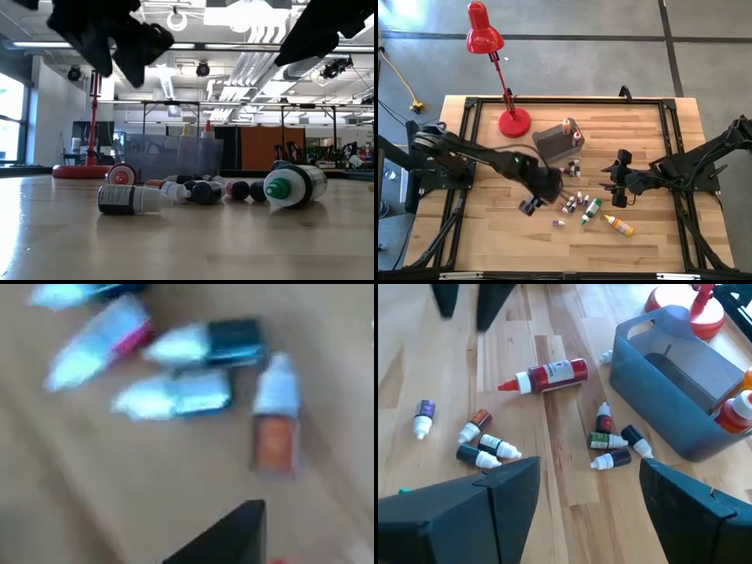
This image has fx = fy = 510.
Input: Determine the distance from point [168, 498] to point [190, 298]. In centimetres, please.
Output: ~8.8 cm.
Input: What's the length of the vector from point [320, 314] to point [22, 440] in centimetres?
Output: ~14.0 cm.
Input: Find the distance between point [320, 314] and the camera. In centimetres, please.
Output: ~21.7 cm.
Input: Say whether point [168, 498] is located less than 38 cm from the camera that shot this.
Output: Yes.
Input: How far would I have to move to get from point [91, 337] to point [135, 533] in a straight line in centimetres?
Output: ~8.3 cm.
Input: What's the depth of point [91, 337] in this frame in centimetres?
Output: ~22.3 cm.
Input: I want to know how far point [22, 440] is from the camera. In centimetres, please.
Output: ~24.1 cm.
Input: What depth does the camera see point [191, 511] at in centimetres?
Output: ~21.9 cm.
